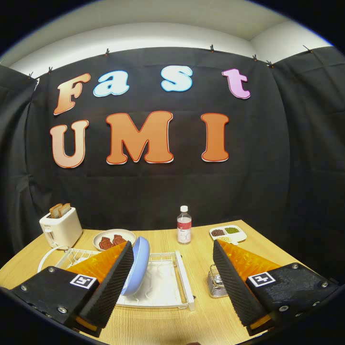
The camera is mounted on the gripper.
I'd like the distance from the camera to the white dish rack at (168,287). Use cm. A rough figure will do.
32

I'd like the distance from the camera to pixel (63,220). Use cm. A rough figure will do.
48

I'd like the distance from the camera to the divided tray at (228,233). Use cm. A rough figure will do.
62

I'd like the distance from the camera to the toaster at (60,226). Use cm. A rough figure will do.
45

